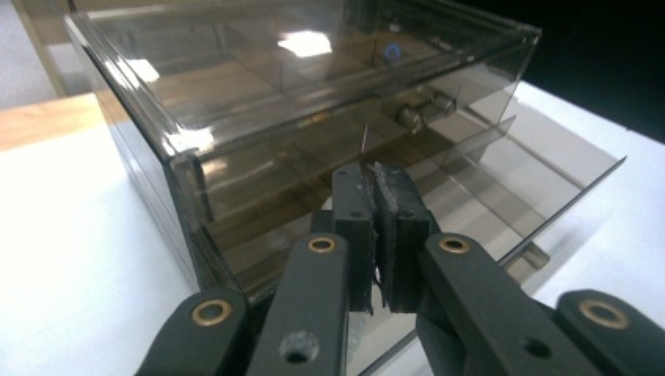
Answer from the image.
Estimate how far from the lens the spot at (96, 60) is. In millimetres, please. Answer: roughly 136 millimetres
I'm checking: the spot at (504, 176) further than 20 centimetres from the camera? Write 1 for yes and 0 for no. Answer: 1
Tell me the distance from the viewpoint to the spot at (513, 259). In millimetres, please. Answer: roughly 147 millimetres
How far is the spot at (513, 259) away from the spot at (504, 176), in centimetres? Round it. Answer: roughly 12 centimetres
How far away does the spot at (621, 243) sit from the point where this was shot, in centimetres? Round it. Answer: roughly 23 centimetres
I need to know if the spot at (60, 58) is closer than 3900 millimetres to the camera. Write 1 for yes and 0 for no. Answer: 1
